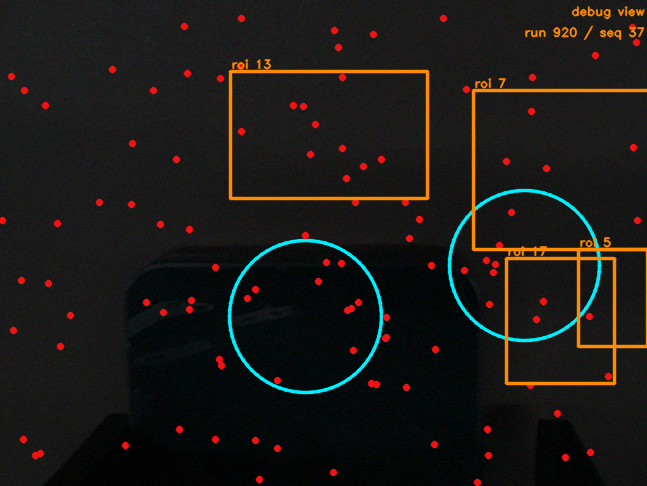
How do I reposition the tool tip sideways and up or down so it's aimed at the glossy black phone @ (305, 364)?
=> Go 0.007 metres left and 0.028 metres up.
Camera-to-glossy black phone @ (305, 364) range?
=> Roughly 0.135 metres.
